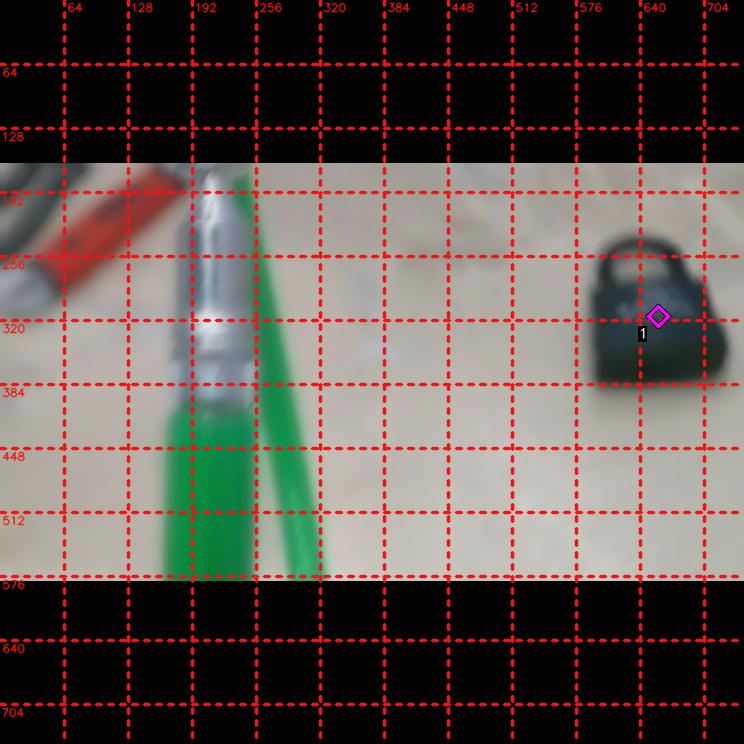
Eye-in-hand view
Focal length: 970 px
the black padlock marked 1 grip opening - 2.1 inches.
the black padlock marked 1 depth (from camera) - 17.2 inches.
